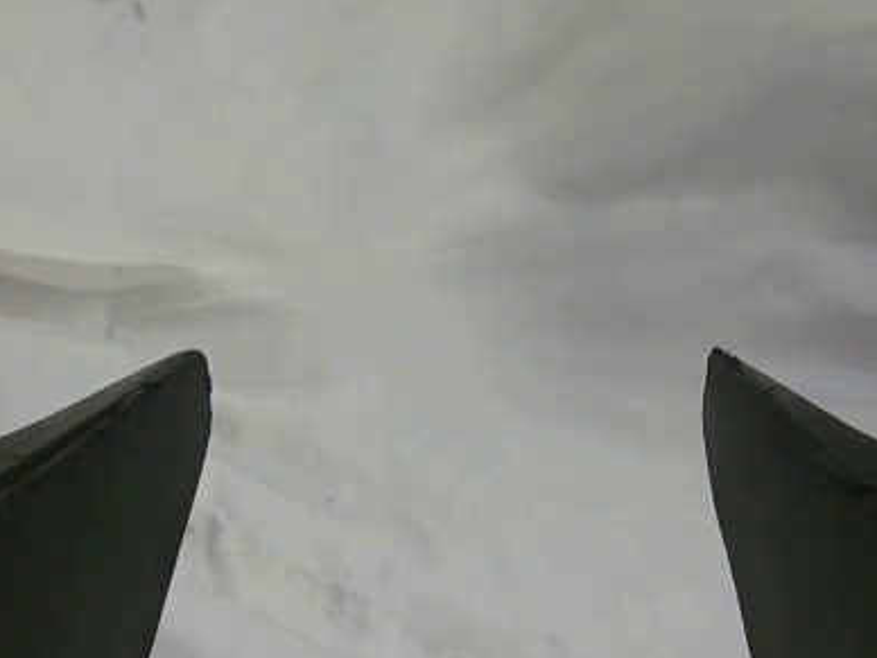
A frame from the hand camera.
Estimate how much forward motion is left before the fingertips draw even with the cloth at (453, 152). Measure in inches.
2.7 inches

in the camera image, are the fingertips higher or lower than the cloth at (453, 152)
lower

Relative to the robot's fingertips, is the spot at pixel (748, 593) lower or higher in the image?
lower

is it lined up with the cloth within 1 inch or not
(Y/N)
Y

